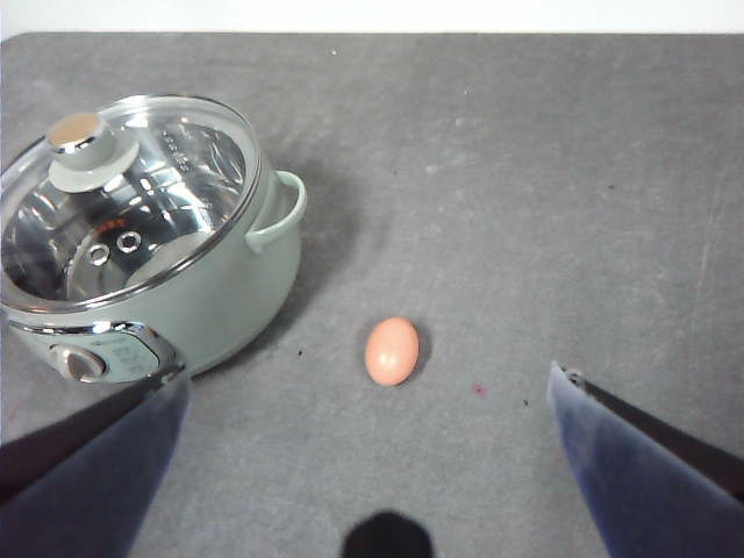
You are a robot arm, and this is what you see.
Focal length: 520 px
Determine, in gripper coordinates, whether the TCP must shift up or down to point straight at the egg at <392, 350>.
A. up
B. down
B
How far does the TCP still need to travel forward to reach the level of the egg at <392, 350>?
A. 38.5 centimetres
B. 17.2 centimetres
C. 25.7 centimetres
C
